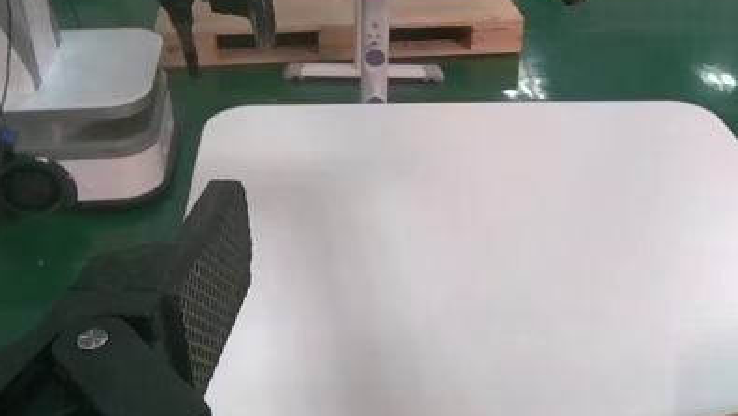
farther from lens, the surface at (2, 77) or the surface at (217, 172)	The surface at (2, 77).
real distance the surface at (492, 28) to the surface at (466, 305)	195 centimetres.
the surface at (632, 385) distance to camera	58 centimetres.
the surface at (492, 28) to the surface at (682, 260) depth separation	179 centimetres.
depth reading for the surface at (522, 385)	59 centimetres.
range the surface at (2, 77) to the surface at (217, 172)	93 centimetres.
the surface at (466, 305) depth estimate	65 centimetres.
